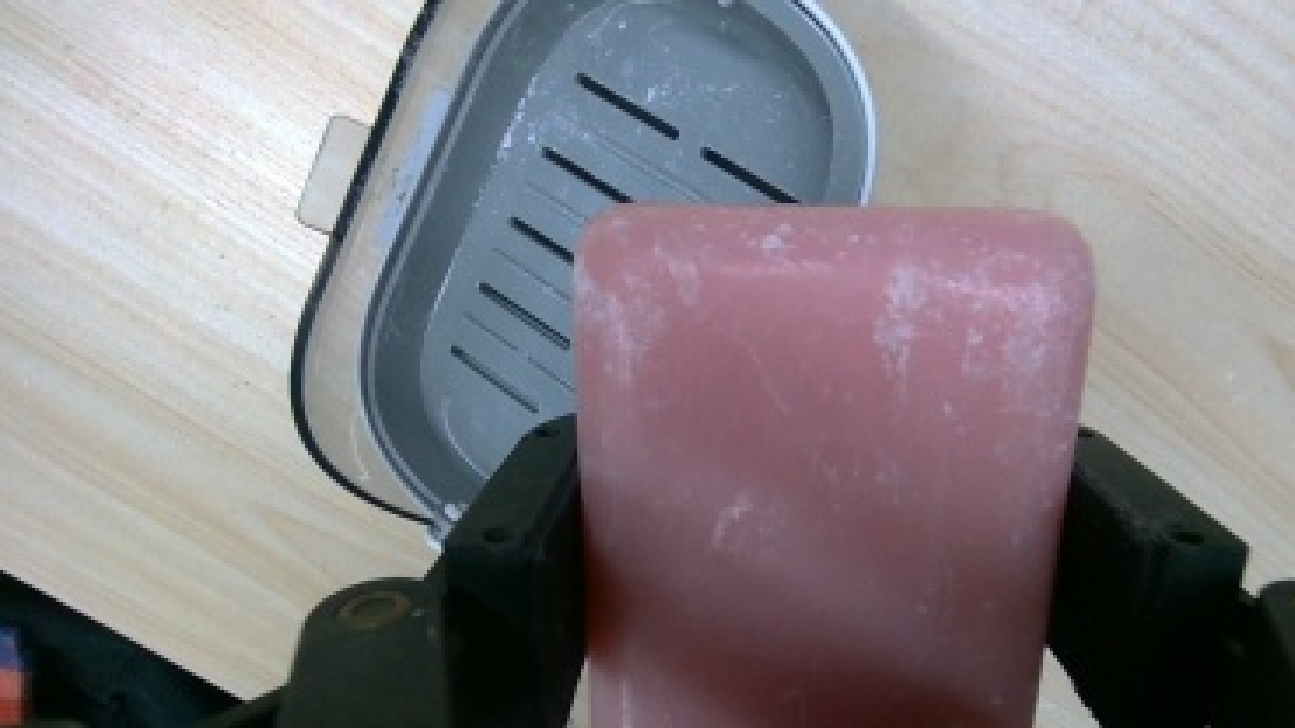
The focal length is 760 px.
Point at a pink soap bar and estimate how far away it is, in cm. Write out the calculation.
Location: (831, 355)
Endpoints: (586, 523), (1058, 523)
Span in the image = 1058 − 586 = 472 px
True span ≈ 4.9 cm
Depth = focal length × true span ÷ span in the image = 760 × 4.9 ÷ 472 = 7.9 cm
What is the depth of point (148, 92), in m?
0.19
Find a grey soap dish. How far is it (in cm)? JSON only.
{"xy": [568, 106], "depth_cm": 15.8}
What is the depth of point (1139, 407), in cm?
19.7
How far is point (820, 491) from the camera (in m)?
0.08
